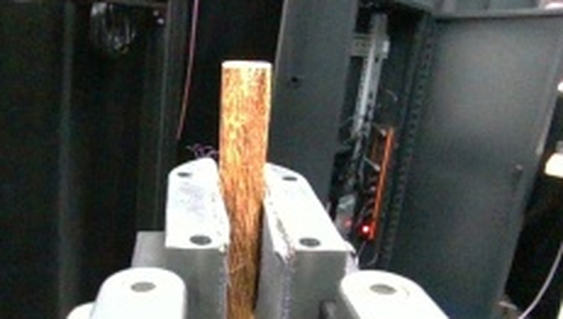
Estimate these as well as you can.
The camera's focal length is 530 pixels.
What's the distance from my viewpoint to the brown chopstick at (242, 252)?
a: 0.09 m
b: 0.02 m
c: 0.05 m
d: 0.01 m
a
How far does the brown chopstick at (242, 252) sit from the point at (510, 154)?
a: 2.93 m
b: 1.59 m
b
What is the Euclidean distance between the point at (308, 20) and the point at (500, 71)?
a: 0.56 m
b: 1.07 m
a
how far away is the point at (500, 71) from the camera in this shot
a: 0.80 m
b: 1.62 m
c: 2.30 m
d: 1.13 m
b
In terms of depth, which comes first from the camera: the point at (415, 166) or the point at (510, 154)?
a: the point at (510, 154)
b: the point at (415, 166)
a
What's the distance to the point at (500, 196) from the camera position?
a: 0.82 m
b: 3.06 m
c: 0.42 m
d: 1.58 m
d
